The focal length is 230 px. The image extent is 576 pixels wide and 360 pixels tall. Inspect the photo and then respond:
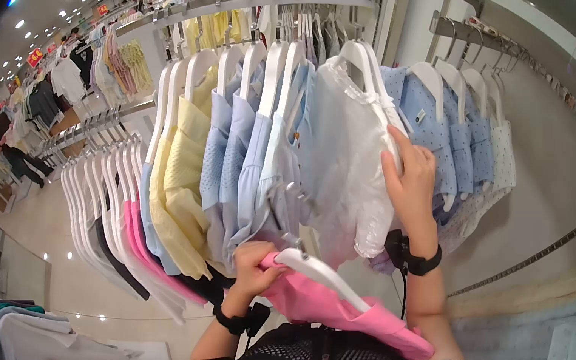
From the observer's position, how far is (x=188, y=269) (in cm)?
40.5

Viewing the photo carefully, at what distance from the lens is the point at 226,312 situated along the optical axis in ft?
1.083

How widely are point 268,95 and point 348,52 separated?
0.527 ft

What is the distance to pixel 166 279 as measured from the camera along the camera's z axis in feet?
1.560

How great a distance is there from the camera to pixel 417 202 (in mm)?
265

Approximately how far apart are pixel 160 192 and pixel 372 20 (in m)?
1.178

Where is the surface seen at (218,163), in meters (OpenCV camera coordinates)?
(-0.099, -0.024, 0.320)

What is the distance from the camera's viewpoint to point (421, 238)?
0.270 meters

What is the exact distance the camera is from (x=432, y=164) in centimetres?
28.6

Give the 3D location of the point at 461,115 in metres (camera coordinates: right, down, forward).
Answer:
(0.307, -0.121, 0.319)

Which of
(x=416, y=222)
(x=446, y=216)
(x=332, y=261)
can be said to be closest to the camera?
(x=416, y=222)

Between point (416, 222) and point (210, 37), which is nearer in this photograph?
point (416, 222)

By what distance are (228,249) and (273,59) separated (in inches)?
12.92

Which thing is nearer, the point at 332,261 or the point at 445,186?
the point at 445,186

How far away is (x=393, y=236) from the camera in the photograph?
1.061ft

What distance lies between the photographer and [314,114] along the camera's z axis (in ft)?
2.025

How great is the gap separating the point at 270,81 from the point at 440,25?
27.5 centimetres

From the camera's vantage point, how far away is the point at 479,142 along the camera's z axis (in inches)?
13.38

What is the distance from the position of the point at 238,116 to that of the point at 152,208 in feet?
0.602

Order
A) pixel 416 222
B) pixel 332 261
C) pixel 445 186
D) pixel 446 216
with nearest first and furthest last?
pixel 416 222, pixel 445 186, pixel 446 216, pixel 332 261

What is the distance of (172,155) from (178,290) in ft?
1.388

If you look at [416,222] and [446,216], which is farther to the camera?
[446,216]

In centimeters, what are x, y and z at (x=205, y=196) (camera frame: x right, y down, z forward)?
(-11.9, 2.2, 31.7)
